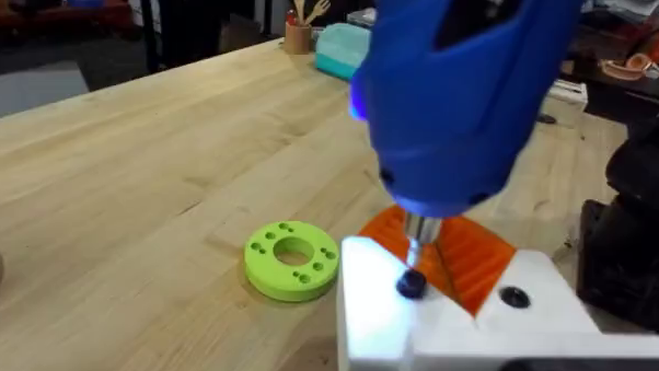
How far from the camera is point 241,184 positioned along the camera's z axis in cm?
45.4

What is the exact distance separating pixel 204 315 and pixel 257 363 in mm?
59

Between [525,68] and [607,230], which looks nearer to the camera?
[525,68]

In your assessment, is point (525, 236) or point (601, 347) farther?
point (525, 236)

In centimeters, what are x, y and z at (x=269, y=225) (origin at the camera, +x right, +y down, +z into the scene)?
(-5.7, 3.9, 38.1)

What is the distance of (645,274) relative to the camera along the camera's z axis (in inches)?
15.35

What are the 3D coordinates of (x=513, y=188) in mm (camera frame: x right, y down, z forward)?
(242, 4, 527)

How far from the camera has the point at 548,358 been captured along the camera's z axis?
7.6cm

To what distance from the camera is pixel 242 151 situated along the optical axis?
51.0 cm

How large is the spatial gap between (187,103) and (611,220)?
55.6 centimetres

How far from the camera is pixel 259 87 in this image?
0.684m

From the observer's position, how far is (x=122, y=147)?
0.481m

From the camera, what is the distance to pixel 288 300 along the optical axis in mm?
335

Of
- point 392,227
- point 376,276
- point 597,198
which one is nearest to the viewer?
point 376,276

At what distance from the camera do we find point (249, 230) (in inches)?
15.61

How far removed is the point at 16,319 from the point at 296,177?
0.952 ft

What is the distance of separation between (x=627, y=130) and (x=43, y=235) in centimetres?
92.5

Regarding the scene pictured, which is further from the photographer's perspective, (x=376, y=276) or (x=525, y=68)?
(x=376, y=276)

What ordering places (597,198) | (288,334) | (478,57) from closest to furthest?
(478,57) < (288,334) < (597,198)

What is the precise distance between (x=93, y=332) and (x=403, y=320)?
28.6 cm

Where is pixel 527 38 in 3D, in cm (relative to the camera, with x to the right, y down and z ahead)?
(3.7, -2.7, 7.5)

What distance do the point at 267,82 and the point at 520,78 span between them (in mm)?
664

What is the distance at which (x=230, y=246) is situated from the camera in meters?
0.375
